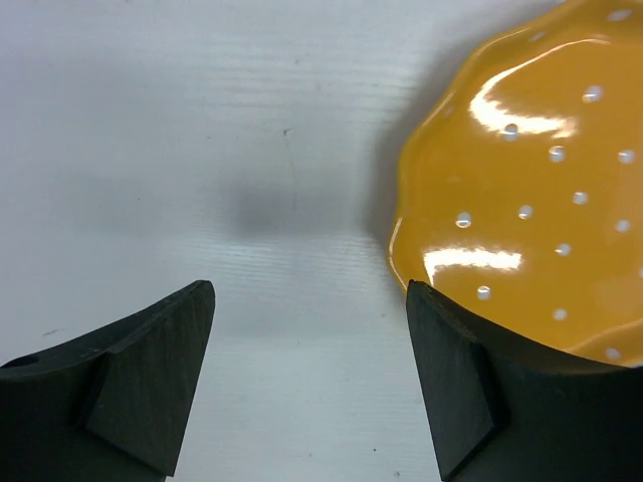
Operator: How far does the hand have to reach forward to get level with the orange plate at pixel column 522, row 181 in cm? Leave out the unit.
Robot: 6.7
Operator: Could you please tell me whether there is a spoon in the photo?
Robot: No, there isn't.
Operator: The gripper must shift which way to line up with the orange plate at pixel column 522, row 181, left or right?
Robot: right
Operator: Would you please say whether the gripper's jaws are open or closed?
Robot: The gripper's jaws are open.
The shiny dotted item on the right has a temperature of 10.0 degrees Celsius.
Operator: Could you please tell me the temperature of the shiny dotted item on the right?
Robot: 10.0 degrees Celsius
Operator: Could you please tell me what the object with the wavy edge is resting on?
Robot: A pale, flat surface
